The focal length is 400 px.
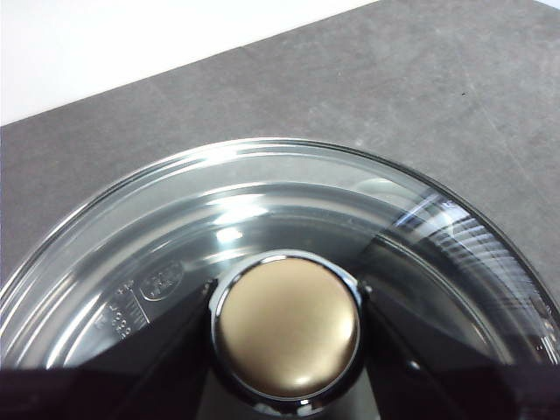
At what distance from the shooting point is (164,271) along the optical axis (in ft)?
0.53

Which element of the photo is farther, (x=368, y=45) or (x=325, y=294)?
(x=368, y=45)

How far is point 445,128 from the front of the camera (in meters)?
0.49

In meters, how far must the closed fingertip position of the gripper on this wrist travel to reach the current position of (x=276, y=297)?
0.02

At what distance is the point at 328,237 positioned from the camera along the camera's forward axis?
17.1 cm

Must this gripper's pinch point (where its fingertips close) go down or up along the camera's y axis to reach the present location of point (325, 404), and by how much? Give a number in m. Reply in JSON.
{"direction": "down", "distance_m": 0.021}

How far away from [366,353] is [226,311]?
0.137ft

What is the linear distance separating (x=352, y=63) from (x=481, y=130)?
208 millimetres

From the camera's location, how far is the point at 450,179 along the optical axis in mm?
432

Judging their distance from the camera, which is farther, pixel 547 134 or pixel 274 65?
pixel 274 65

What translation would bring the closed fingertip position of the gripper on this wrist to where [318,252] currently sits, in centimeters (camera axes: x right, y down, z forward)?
(1.3, -0.9, 3.5)

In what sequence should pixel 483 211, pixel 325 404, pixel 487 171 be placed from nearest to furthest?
pixel 325 404
pixel 483 211
pixel 487 171

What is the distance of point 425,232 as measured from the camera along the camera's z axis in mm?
167

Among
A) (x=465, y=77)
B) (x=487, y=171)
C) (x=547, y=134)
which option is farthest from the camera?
(x=465, y=77)

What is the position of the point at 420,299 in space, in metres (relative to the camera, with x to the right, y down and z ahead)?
(0.053, 0.035, 0.158)

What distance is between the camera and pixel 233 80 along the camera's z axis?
21.77 inches

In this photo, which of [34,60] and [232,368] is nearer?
[232,368]

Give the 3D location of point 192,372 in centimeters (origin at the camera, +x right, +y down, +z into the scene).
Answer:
(-2.4, 4.2, 10.3)

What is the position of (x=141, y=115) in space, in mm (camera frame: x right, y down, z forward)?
(-184, -121, 504)

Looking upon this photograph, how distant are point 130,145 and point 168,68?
170 millimetres

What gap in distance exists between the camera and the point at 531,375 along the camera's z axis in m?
0.06

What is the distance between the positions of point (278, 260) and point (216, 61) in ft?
1.75

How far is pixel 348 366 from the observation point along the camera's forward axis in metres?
0.10

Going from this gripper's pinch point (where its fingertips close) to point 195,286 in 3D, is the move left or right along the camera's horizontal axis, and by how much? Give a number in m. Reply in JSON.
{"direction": "left", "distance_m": 0.037}

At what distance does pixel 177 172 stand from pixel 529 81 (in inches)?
21.98

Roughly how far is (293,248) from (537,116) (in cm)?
47.4

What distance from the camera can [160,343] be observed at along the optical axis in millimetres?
88
